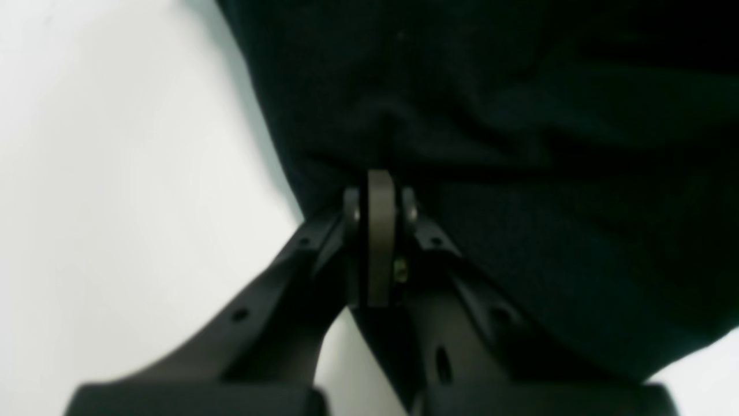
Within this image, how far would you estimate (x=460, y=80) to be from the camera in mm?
126

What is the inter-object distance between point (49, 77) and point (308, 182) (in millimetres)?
110

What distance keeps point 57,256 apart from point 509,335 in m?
0.164

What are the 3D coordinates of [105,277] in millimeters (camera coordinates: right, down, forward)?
(-107, 26, 122)

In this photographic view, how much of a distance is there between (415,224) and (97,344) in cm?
13.4

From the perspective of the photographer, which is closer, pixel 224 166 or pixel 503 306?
pixel 503 306

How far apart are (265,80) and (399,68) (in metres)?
0.053

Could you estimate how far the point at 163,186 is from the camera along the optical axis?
0.122 metres

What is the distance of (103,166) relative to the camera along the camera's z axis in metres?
0.122

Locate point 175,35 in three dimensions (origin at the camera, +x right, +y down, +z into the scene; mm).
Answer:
(-77, -68, 120)

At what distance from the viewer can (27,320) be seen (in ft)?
0.398

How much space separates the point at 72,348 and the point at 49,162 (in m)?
0.074

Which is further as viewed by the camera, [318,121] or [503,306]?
[318,121]

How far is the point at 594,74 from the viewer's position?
0.134 meters

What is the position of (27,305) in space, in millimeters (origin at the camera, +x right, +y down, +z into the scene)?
(-138, 37, 121)

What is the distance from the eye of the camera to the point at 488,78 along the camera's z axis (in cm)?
13.0

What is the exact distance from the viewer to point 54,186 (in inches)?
4.79

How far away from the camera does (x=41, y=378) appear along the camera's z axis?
12.1 cm

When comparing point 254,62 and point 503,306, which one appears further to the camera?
point 254,62

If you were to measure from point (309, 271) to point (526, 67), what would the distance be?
0.123 meters

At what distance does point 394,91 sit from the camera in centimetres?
12.7
